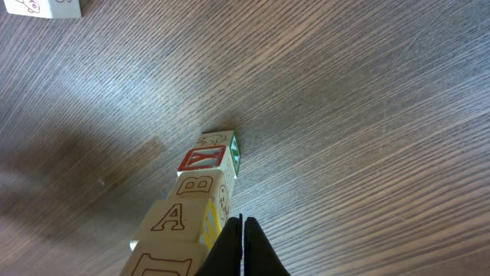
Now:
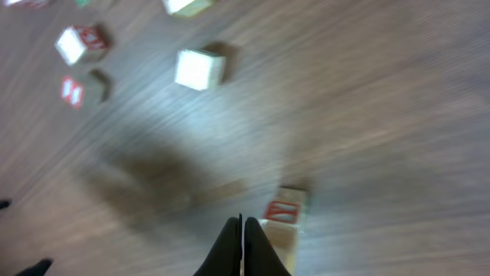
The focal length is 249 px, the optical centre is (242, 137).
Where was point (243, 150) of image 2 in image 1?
[145, 99]
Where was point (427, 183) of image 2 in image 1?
[360, 80]
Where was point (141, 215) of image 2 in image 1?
[54, 218]
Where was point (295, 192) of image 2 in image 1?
[221, 134]
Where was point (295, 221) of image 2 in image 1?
[218, 164]
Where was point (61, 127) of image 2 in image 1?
out of view
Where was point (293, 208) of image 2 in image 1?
[217, 150]
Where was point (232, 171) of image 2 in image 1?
[141, 130]
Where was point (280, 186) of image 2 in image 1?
[203, 132]
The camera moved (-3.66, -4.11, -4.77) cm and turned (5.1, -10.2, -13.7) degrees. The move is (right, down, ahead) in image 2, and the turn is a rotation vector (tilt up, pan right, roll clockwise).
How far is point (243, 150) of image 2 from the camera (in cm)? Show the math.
Same point in image 1: (145, 99)
Lens distortion: small
With the camera's turn undone = (145, 99) rotated by (-5.1, 10.2, 13.7) degrees = (202, 107)
Shift in y = 107 - 150 = -43 px
Pixels from centre = 107 - 137 = -30 px
Depth = (focal length · move down - pixels from centre · move ahead) / shift = (249 · (-4.11) - (-30) · (-4.77)) / (-43) = (-1023.39 - 143.1) / (-43) = -1166.49 / (-43) = 27.1 cm
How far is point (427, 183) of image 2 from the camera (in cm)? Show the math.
Same point in image 1: (360, 80)
Lens distortion: small
With the camera's turn undone = (360, 80) rotated by (-5.1, 10.2, 13.7) degrees = (427, 136)
Shift in y = 136 - 183 = -47 px
Pixels from centre = 136 - 137 = -1 px
Depth = (focal length · move down - pixels from centre · move ahead) / shift = (249 · (-4.11) - (-1) · (-4.77)) / (-47) = (-1023.39 - 4.77) / (-47) = -1028.16 / (-47) = 21.9 cm
